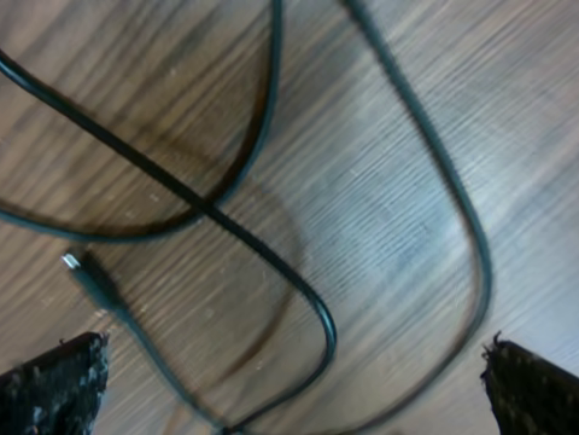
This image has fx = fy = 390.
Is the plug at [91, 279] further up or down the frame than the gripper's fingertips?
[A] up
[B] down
A

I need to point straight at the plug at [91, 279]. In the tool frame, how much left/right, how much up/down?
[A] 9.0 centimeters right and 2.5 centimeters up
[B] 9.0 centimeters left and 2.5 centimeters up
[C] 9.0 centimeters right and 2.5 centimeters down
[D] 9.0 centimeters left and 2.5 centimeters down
D

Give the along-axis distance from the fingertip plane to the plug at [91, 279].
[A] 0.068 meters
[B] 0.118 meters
A

